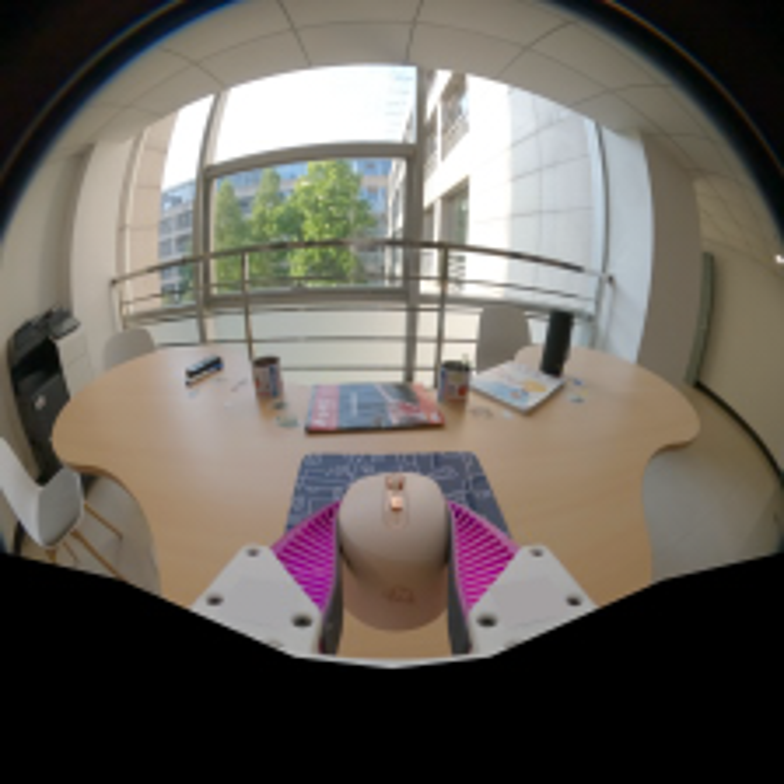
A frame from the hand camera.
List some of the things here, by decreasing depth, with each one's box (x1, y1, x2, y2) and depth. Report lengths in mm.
1. white chair: [476, 304, 532, 371]; 1622 mm
2. black cylindrical bottle: [539, 312, 574, 378]; 835 mm
3. magazine: [472, 360, 564, 413]; 788 mm
4. mug: [438, 360, 469, 402]; 678 mm
5. mug: [252, 357, 284, 399]; 666 mm
6. magazine: [304, 385, 444, 430]; 663 mm
7. dark blue mouse pad: [287, 452, 508, 532]; 475 mm

